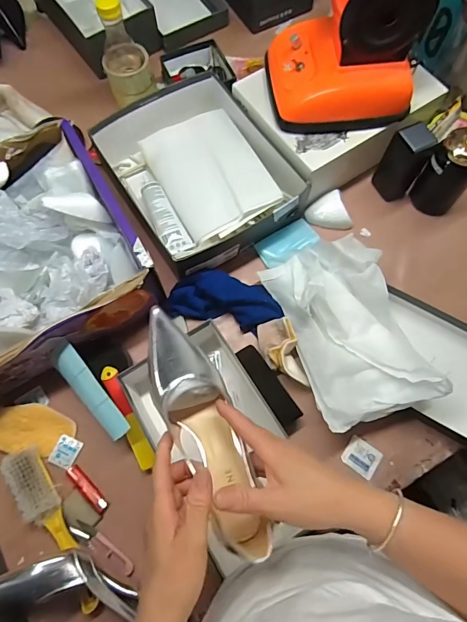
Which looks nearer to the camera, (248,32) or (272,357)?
(272,357)

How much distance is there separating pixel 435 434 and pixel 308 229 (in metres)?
0.383

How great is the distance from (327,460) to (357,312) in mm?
226

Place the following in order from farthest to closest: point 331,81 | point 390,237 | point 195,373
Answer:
point 390,237 > point 331,81 > point 195,373

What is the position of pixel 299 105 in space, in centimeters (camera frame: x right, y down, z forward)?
(10.3, -32.1, 61.6)

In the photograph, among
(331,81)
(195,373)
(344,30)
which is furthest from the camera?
(331,81)

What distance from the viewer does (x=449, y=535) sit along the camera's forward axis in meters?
0.325

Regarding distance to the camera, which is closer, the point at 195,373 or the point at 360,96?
the point at 195,373

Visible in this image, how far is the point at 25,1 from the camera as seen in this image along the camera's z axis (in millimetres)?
1043

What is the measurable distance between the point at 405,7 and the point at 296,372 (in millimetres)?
511

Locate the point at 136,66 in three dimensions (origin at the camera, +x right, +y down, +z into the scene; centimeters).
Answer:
(-18.5, -46.5, 74.9)

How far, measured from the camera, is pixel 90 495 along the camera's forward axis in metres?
0.568

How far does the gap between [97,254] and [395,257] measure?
19.96 inches

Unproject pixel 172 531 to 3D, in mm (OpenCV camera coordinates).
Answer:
(-51, 184, 329)

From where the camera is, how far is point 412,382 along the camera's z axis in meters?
0.543

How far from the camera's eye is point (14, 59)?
0.875m

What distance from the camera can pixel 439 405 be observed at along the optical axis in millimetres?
604

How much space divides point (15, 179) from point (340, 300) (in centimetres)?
53.9

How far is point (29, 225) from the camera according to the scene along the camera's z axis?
23.26 inches

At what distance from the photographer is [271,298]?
636mm

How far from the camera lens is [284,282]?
2.111ft

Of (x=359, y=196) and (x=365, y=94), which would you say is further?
(x=359, y=196)

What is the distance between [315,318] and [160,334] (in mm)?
279
